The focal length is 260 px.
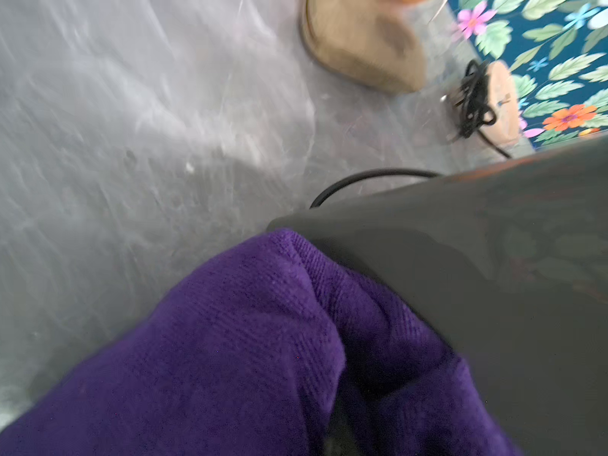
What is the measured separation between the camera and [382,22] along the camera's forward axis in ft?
0.750

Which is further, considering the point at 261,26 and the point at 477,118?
the point at 477,118

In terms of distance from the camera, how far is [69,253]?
0.122 meters

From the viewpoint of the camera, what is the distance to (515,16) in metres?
0.433

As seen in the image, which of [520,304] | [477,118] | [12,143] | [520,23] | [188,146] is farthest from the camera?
[520,23]

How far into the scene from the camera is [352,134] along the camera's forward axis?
0.813ft

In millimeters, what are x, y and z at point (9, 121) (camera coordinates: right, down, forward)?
(-131, -45, 114)

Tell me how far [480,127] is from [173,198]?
0.426 metres

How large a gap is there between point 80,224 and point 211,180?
69 mm

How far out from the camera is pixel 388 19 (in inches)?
9.27

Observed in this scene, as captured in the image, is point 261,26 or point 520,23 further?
point 520,23

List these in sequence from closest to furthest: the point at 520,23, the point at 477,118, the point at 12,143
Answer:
the point at 12,143, the point at 477,118, the point at 520,23

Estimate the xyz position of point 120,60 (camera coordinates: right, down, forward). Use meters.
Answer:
(-0.101, -0.086, 0.141)

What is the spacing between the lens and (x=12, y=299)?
0.110 metres

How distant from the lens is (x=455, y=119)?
0.393m

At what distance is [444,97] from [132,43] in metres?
0.392

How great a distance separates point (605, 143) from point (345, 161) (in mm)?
187

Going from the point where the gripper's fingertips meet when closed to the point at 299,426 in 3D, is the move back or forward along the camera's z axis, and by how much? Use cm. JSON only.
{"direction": "back", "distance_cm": 4.1}

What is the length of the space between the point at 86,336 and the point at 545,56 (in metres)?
0.759

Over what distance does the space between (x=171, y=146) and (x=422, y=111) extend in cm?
31.4

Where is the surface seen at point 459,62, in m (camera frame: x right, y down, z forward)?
(0.262, -0.262, 0.428)

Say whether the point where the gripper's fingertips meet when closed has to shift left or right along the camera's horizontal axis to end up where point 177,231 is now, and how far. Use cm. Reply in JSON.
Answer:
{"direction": "left", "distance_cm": 7.5}

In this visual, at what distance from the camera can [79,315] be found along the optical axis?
0.122 m

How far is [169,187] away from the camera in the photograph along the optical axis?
0.150m

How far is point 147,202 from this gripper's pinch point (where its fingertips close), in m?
0.119

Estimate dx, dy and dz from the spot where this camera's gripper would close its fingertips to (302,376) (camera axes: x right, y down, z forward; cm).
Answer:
(-0.1, -2.0, -3.8)

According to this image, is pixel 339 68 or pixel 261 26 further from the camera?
pixel 339 68
